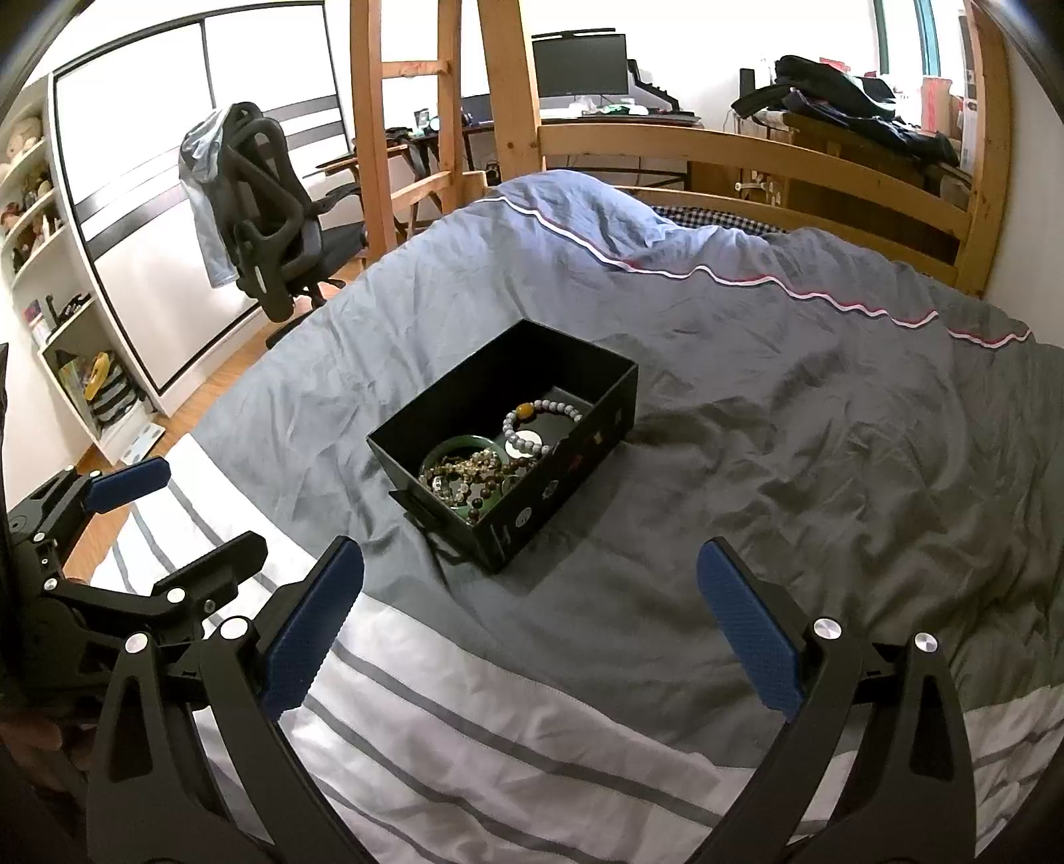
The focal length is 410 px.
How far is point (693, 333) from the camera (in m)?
0.40
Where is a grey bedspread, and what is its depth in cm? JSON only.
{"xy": [858, 421], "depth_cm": 27.8}
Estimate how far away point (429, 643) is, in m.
0.21
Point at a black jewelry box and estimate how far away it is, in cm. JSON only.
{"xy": [530, 361], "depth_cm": 37.4}
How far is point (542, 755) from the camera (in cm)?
16.2
